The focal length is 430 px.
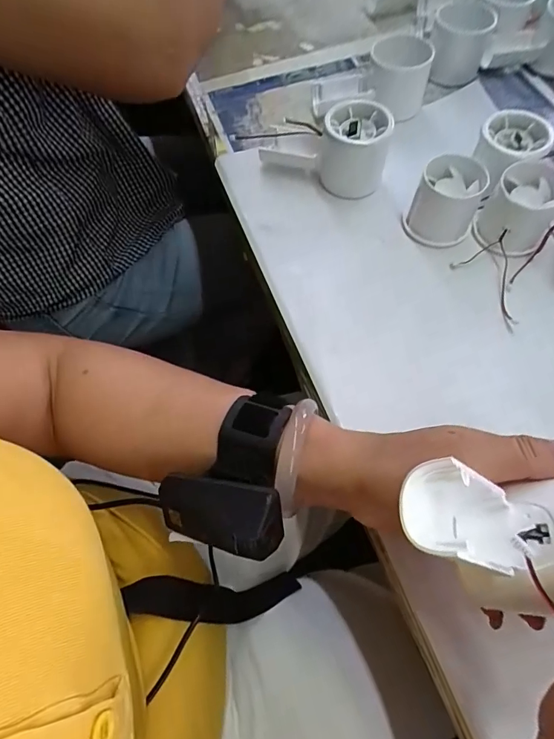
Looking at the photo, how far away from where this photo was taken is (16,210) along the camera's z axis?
1.433 feet

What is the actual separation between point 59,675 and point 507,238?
1.309 feet

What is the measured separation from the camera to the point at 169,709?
29.0cm

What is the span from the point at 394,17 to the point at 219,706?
2.411ft

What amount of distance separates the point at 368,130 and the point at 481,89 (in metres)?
0.185

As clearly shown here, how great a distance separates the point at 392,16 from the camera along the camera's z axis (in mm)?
526

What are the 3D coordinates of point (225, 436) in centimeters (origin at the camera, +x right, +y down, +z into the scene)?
(-2.9, 3.8, 24.3)

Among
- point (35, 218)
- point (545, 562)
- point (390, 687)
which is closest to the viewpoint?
point (545, 562)

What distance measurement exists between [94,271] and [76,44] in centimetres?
23.0

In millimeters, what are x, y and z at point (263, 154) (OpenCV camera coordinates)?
(-12, -201, 399)

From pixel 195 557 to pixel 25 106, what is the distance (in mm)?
426

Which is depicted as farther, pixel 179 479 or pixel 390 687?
pixel 390 687

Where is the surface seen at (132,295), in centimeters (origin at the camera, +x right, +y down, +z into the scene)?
(-19.2, -9.9, 56.8)

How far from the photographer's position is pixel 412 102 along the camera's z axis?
17.14 inches

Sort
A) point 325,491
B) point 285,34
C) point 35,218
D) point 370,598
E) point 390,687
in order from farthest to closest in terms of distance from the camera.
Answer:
point 285,34 → point 35,218 → point 370,598 → point 390,687 → point 325,491

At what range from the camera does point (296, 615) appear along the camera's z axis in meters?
0.383

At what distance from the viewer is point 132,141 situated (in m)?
0.506

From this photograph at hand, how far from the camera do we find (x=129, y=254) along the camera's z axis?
1.844 feet

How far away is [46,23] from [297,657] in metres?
0.610

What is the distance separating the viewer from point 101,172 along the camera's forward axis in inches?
19.95

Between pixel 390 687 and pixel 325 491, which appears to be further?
pixel 390 687

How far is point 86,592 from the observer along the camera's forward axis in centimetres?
18.0

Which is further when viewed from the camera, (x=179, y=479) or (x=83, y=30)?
(x=83, y=30)
